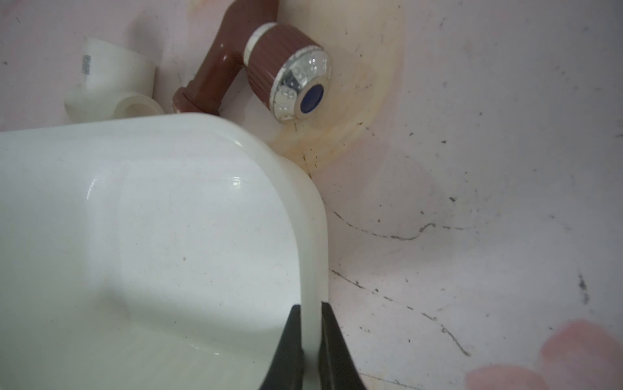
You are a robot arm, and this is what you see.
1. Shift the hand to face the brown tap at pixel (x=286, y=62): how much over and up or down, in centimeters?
Depth aside, aligning with the brown tap at pixel (x=286, y=62) needs a move of 1.0 cm left and 9.1 cm up.
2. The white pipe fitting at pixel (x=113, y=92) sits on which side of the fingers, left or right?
The white pipe fitting at pixel (x=113, y=92) lies to the gripper's left.
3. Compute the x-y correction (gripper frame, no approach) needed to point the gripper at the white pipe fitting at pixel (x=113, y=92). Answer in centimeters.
The sideways and vertical offset from the gripper's axis to the white pipe fitting at pixel (x=113, y=92) is 12.6 cm left and 7.7 cm up.
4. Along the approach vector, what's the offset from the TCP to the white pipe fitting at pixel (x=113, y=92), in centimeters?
Along the gripper's pointing direction, the white pipe fitting at pixel (x=113, y=92) lies ahead of the fingertips by 8.7 cm.
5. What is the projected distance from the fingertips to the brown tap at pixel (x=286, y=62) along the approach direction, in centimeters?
The gripper's remaining advance to be level with the brown tap at pixel (x=286, y=62) is 4.4 cm.
